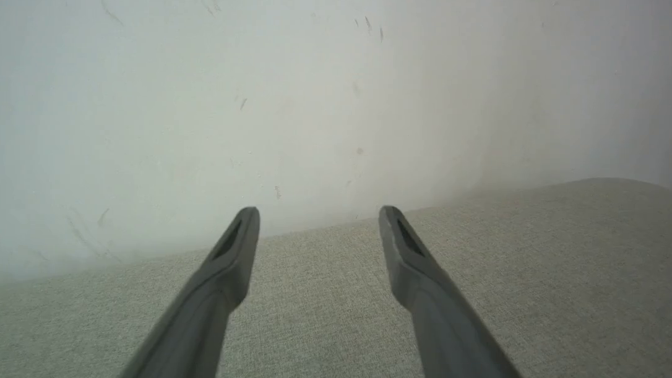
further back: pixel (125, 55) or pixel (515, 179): pixel (515, 179)
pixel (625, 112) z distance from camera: 21.9 in
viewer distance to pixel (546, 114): 19.9 in
